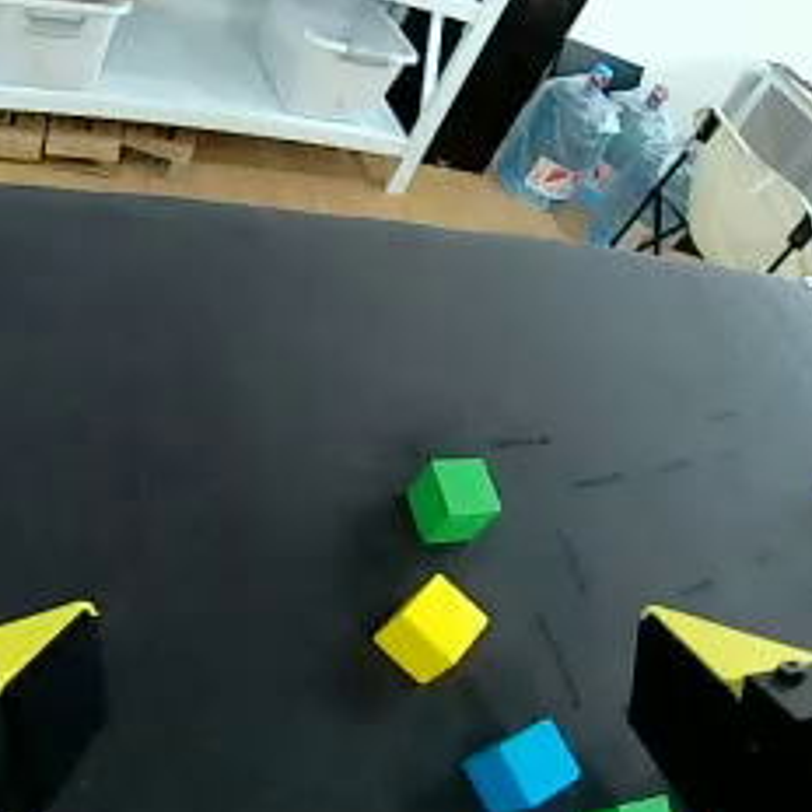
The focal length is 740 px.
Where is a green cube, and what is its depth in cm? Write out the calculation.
Pixel: (453, 498)
Opposite edges: (410, 510), (495, 489)
Size in the image = √((495 - 410)² + (510 - 489)²) = 88 px
Physical size ≈ 4.1 cm
Distance from the camera = focal length × physical size / size in the image = 740 × 4.1 / 88 = 34.5 cm
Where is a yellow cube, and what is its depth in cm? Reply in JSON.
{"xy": [439, 621], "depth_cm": 28.3}
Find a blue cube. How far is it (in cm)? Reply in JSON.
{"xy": [530, 768], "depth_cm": 25.1}
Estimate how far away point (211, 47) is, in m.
1.720
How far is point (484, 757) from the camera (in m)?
0.258
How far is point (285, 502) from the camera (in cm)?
32.6
